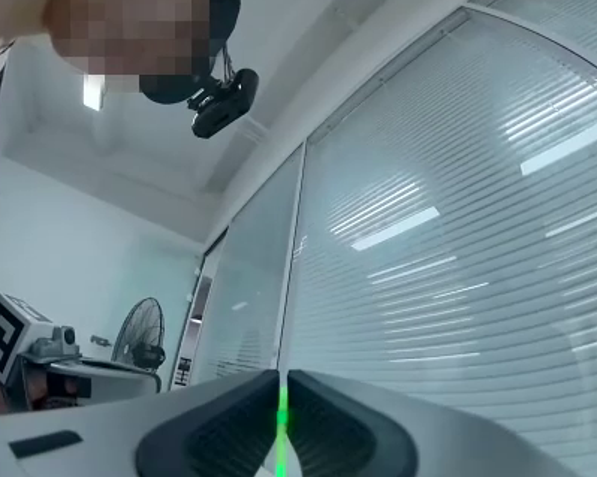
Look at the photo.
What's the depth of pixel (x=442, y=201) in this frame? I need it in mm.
495 millimetres

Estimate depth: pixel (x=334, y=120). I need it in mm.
1201 millimetres

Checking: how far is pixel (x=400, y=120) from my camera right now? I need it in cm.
74.0 centimetres

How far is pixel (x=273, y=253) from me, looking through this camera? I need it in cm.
106.2 centimetres

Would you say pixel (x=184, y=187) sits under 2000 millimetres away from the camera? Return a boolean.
false

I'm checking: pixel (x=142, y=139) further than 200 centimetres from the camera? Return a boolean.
true

